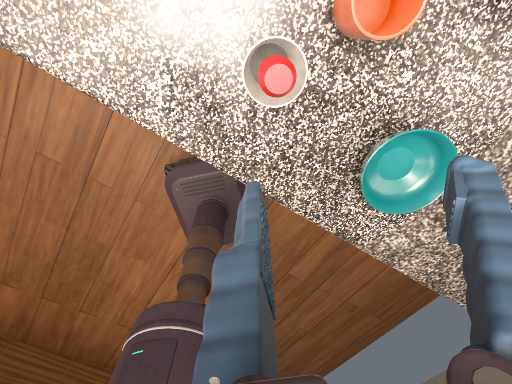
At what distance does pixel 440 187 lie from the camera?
48.9 centimetres

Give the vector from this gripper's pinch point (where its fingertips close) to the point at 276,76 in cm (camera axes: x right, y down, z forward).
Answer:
(1.4, -11.9, 5.8)

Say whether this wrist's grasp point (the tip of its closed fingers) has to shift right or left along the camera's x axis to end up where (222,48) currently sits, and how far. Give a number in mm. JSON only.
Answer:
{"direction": "left", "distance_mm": 59}

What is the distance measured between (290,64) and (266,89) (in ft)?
0.11

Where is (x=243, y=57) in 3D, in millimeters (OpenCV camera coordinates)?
(-20, -215, 426)

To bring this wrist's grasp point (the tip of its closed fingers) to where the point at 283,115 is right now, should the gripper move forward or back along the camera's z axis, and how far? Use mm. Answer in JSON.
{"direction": "forward", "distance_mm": 268}

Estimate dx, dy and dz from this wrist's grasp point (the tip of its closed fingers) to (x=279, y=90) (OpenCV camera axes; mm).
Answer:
(17, -108, 65)

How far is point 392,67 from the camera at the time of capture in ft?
1.43

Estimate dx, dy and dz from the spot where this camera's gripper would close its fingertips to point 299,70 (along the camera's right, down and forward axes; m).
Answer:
(0.050, -0.163, 0.141)

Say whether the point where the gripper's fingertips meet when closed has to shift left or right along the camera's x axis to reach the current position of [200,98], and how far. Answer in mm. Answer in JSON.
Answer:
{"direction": "left", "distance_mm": 101}

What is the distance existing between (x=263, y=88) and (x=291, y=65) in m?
0.04

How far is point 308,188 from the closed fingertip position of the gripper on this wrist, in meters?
0.35

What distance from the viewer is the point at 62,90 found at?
129.5 cm

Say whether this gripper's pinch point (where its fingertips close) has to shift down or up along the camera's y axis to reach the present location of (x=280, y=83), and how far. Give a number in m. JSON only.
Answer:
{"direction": "up", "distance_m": 0.114}

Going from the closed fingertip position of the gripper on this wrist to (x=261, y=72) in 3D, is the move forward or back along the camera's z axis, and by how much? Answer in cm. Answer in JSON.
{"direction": "forward", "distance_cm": 6.8}

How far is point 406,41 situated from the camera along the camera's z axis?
41.7 cm

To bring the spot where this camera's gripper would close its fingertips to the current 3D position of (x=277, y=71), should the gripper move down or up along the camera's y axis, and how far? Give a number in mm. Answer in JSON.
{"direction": "up", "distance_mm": 123}

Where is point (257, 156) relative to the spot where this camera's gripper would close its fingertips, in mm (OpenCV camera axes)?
(-4, -74, 305)

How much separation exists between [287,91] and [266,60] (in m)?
0.04

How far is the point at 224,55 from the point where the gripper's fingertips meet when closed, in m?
0.32
